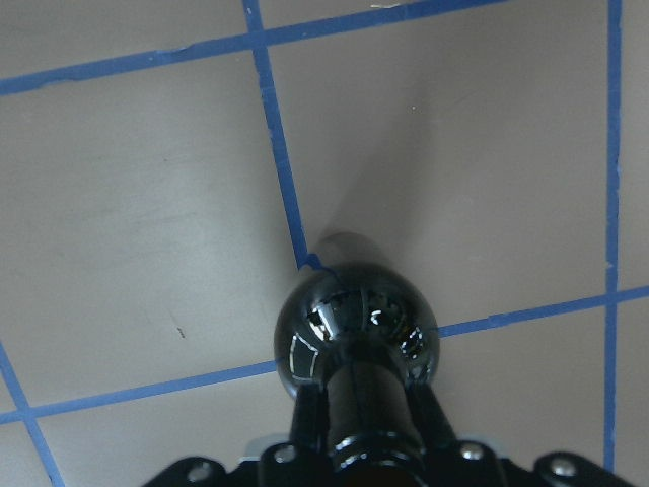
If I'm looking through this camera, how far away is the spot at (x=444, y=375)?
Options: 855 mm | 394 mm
394 mm

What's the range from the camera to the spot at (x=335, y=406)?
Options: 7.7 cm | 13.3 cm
13.3 cm

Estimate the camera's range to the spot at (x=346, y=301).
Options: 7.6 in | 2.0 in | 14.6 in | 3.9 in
7.6 in

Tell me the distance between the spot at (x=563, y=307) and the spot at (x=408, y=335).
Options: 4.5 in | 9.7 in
9.7 in

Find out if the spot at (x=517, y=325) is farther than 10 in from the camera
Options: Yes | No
Yes

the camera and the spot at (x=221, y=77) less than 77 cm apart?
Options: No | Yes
Yes

